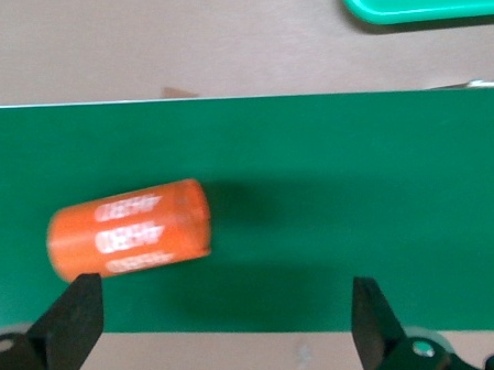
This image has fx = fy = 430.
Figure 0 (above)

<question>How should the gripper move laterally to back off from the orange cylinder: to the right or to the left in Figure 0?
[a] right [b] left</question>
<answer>[a] right</answer>
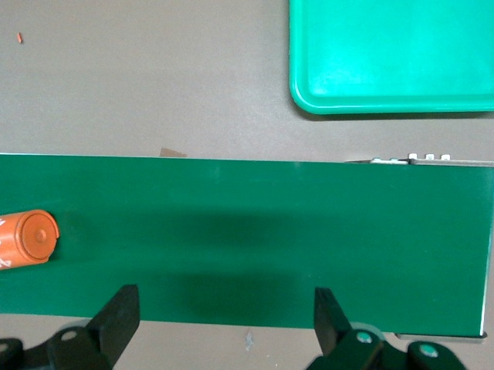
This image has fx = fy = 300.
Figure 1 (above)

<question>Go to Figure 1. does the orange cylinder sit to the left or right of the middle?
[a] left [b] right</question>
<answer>[a] left</answer>
